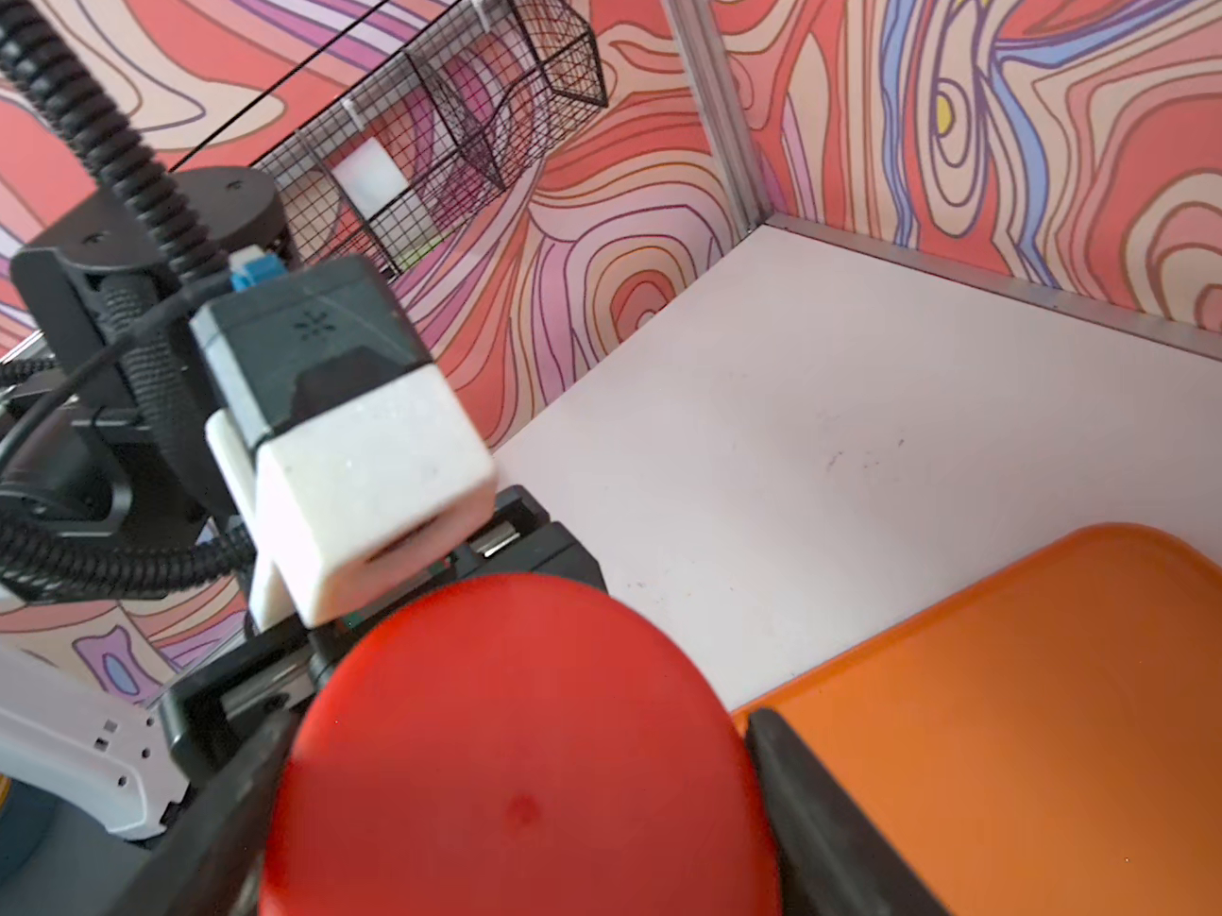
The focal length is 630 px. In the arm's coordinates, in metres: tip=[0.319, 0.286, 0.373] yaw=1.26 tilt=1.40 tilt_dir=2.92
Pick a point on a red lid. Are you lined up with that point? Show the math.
Red lid: at (519, 798)
Spot straight below the gripper: (534, 748)
Error right in the image ≈ 0.006 m, after correcting for the viewing angle (in raw pixels, the point is left of the landing spot)
Error up in the image ≈ -0.013 m
Image right, in the arm's axes = (cos(yaw), sin(yaw)) = (cos(1.26), sin(1.26)) = (0.306, 0.952)
Image up, in the arm's axes = (-sin(yaw), cos(yaw)) = (-0.952, 0.306)
Move = error right × image right + error up × image up = 0.006 × (0.306, 0.952) + (-0.013) × (-0.952, 0.306) = (0.014, 0.002) m
Goal = tip + move = (0.319, 0.286) + (0.014, 0.002) = (0.333, 0.288) m
Length of the move = √(0.014² + 0.002²) = 0.014 m
Lined up (within 0.02 m)? 0.014 < 0.02, so yes
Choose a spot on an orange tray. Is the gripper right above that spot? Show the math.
Orange tray: at (1130, 771)
Spot straight below the gripper: (534, 748)
Error right in the image ≈ 0.169 m
Error up in the image ≈ 0.105 m, after correcting for the viewing angle (in raw pixels, the point is below the landing spot)
Image right, in the arm's axes = (cos(yaw), sin(yaw)) = (cos(1.26), sin(1.26)) = (0.306, 0.952)
Image up, in the arm's axes = (-sin(yaw), cos(yaw)) = (-0.952, 0.306)
Move = error right × image right + error up × image up = 0.169 × (0.306, 0.952) + 0.105 × (-0.952, 0.306) = (-0.048, 0.193) m
Goal = tip + move = (0.319, 0.286) + (-0.048, 0.193) = (0.271, 0.479) m
Length of the move = √((-0.048)² + 0.193²) = 0.199 m
Lined up (within 0.02 m)? 0.199 ≥ 0.02, so no
